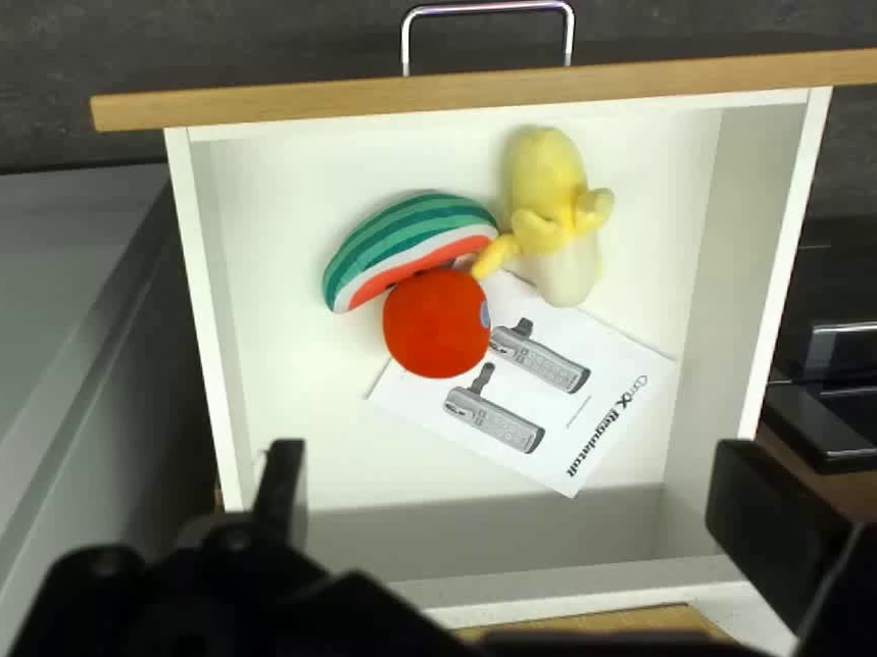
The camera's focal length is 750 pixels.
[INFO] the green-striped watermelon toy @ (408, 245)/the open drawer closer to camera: The green-striped watermelon toy.
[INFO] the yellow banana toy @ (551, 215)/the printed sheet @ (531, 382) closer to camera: The yellow banana toy.
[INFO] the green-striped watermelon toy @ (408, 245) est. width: 5.0 centimetres.
